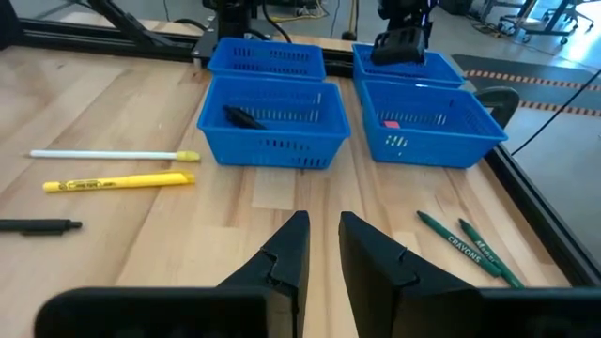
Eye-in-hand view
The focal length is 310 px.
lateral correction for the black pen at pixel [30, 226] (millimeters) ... left: 234
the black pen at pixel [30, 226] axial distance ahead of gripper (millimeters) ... 124
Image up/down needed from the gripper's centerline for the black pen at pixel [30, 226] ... down
